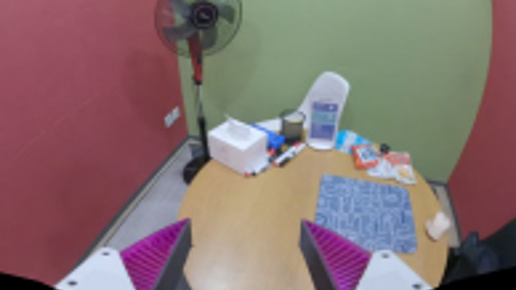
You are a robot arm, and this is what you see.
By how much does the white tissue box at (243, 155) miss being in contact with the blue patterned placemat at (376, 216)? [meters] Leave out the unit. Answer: 0.183
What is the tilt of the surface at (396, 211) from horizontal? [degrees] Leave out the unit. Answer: 0
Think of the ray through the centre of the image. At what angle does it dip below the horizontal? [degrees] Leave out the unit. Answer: 36
